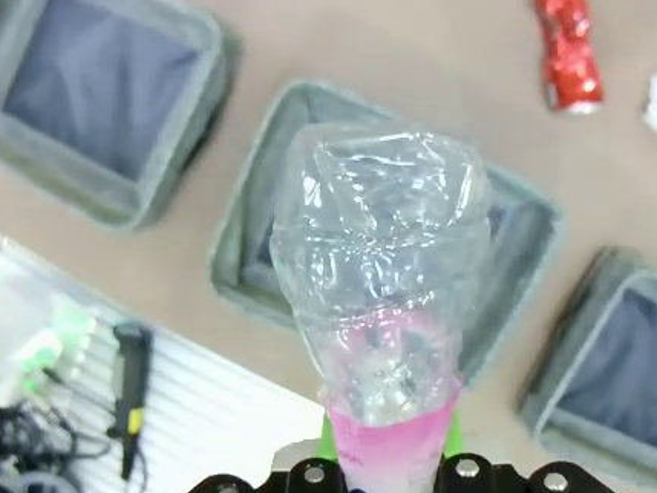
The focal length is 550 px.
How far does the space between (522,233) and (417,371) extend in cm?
47.4

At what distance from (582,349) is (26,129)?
645mm

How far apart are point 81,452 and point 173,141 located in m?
0.585

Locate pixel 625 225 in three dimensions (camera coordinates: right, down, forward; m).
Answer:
(0.324, -0.025, 0.555)

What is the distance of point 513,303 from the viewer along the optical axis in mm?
510

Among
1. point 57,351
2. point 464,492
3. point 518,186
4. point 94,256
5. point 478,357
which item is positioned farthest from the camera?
point 57,351

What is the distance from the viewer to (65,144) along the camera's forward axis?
0.576 metres

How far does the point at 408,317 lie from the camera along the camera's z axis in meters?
0.106

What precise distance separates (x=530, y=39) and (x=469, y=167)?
1.606 feet

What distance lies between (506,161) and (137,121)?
1.277ft

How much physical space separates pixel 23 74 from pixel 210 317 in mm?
359

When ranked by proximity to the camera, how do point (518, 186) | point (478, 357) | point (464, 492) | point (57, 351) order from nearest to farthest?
point (464, 492) < point (518, 186) < point (478, 357) < point (57, 351)

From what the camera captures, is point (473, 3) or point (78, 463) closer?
point (473, 3)

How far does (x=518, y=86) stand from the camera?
536 mm

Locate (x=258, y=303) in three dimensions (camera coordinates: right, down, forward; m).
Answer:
(-0.068, 0.055, 0.532)

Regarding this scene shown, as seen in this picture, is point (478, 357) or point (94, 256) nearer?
point (478, 357)

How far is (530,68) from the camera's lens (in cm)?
53.1

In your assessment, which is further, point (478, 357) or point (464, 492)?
point (478, 357)

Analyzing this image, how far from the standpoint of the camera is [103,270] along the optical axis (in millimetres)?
606

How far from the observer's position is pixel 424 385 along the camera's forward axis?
105mm

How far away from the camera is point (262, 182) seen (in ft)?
1.814

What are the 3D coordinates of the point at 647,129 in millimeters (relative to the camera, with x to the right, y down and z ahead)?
(344, -131, 532)

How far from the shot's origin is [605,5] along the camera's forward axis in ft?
1.670
